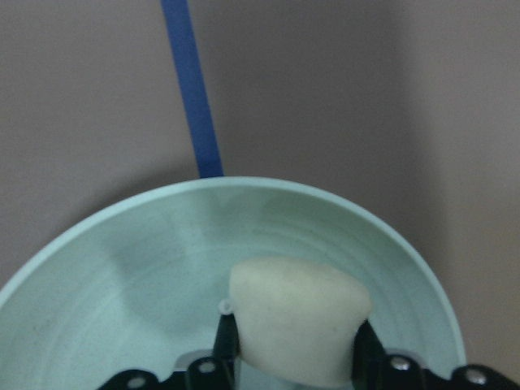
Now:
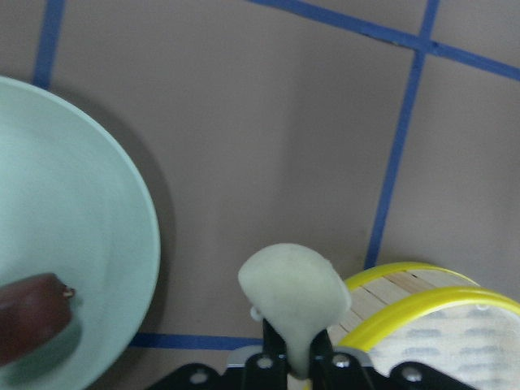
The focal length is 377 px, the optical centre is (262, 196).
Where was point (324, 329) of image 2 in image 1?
on the gripper
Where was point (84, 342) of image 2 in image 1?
out of view
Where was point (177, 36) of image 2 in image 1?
[359, 29]
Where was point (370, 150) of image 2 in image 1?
out of view
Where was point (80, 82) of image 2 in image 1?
[264, 142]
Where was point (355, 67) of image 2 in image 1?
out of view
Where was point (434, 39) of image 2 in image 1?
out of view
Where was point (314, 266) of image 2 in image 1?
moved
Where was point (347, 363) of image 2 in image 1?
on the gripper
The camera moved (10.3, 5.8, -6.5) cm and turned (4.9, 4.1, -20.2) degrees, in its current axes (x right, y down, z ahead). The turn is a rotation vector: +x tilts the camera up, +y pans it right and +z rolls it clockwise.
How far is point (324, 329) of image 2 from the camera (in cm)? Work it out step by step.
Same point in image 1: it moves with the camera, so can't triangulate
Estimated depth: about 13.8 cm
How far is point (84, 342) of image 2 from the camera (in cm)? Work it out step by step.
Same point in image 1: out of view, so can't triangulate
Estimated depth: about 23.1 cm
